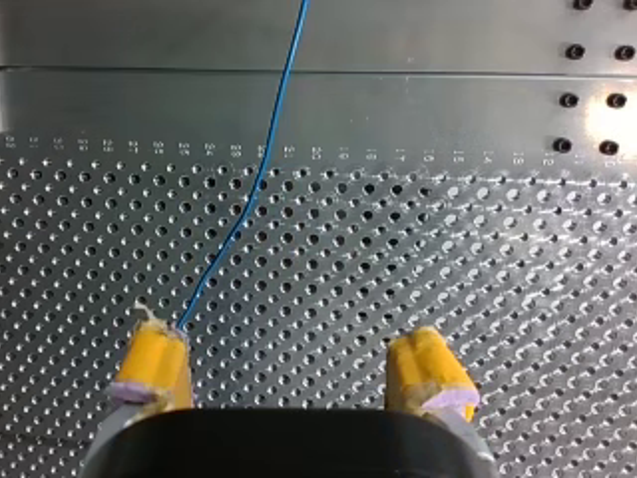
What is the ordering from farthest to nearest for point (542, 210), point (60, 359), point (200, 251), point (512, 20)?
1. point (60, 359)
2. point (200, 251)
3. point (542, 210)
4. point (512, 20)

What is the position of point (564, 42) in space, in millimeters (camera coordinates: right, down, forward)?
(159, -127, 406)

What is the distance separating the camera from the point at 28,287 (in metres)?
0.488

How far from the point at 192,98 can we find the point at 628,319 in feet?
1.167

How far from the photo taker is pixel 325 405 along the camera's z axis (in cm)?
49.0

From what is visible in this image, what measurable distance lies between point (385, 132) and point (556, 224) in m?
0.137

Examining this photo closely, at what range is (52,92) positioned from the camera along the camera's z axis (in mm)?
445

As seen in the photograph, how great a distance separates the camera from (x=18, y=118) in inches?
17.82

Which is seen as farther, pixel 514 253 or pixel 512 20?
pixel 514 253

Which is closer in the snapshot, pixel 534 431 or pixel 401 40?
pixel 401 40

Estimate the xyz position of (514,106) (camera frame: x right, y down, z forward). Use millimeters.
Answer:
(132, -89, 418)

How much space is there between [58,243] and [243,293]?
156 mm

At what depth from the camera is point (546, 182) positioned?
16.89 inches

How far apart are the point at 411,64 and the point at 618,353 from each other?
0.260 meters

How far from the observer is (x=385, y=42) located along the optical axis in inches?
16.35

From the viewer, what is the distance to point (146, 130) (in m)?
0.446

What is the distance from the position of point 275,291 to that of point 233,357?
2.72 inches

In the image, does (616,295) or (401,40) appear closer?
(401,40)

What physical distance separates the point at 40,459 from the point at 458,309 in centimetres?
39.5

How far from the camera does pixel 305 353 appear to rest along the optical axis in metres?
0.479

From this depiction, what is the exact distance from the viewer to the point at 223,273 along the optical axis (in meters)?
0.470

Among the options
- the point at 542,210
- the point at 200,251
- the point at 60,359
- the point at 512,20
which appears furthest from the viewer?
the point at 60,359

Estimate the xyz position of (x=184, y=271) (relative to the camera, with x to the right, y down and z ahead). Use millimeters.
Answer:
(-107, 26, 471)
